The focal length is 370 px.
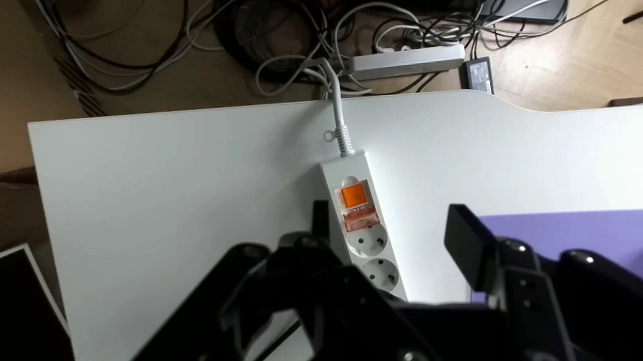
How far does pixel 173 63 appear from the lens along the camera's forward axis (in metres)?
1.08

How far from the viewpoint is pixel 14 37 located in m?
0.76

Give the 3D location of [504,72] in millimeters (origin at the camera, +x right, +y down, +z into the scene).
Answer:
(535, -325, 1091)

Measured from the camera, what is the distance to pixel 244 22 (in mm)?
1058

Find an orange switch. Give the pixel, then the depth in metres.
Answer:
[354, 194], 0.360 metres

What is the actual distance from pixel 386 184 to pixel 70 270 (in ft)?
1.21

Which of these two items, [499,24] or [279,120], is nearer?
[279,120]

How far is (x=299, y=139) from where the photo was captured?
386mm

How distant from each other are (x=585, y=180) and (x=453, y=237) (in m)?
0.32

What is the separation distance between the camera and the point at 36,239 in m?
0.99

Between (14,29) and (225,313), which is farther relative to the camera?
(14,29)

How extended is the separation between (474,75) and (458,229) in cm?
102.4

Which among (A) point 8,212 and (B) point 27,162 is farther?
(A) point 8,212

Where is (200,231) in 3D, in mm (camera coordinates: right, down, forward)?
(-135, 54, 408)

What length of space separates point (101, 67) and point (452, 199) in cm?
111.0

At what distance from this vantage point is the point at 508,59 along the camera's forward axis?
1.08 metres

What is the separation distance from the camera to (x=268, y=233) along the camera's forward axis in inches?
15.95

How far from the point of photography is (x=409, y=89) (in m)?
1.09
